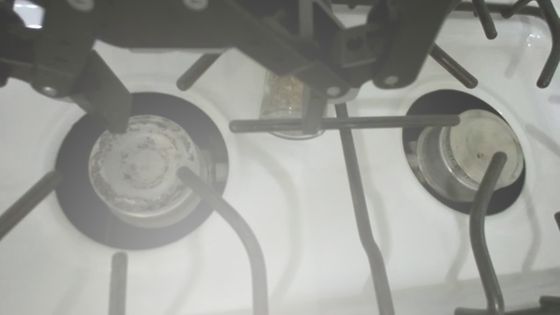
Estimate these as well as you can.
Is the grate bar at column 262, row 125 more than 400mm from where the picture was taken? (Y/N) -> N
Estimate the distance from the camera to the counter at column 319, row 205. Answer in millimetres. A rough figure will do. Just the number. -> 211
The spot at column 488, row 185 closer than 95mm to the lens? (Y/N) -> N
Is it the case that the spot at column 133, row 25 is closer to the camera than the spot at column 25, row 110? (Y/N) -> Y
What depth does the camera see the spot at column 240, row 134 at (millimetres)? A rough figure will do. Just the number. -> 218
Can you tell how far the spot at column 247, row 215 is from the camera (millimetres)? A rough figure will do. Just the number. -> 201
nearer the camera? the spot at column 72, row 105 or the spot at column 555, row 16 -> spot at column 72, row 105
